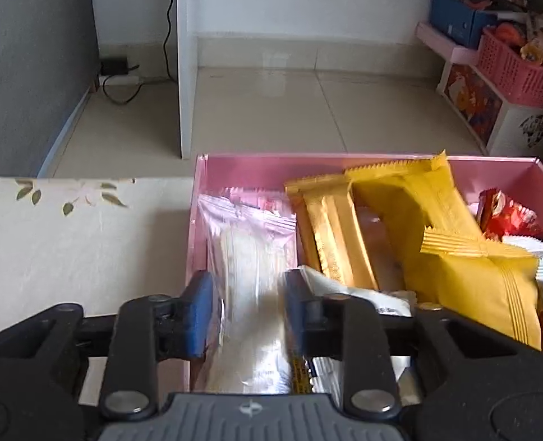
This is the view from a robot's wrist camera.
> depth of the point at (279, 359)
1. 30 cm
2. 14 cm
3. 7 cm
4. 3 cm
2
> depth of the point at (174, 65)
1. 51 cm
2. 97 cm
2
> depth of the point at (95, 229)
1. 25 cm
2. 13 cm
1
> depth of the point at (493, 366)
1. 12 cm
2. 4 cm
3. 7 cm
3
